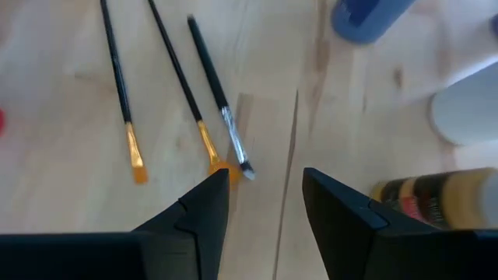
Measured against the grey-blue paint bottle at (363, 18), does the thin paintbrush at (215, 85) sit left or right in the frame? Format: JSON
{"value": "left"}

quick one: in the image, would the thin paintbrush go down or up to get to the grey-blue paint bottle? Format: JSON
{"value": "up"}

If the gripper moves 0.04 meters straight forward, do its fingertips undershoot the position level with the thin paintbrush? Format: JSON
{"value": true}

